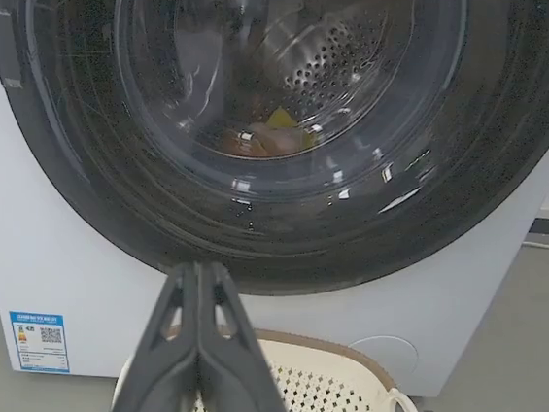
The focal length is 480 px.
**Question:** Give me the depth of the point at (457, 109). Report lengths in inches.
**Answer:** approximately 18.1 inches

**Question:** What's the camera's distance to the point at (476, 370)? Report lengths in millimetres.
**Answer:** approximately 810 millimetres

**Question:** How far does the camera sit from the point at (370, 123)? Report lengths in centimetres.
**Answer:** approximately 51.6 centimetres

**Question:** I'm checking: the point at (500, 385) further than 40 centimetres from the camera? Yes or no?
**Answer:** yes

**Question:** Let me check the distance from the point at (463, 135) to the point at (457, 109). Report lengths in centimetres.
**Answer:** approximately 2.5 centimetres

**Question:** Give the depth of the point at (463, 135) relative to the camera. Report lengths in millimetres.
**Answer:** approximately 464 millimetres

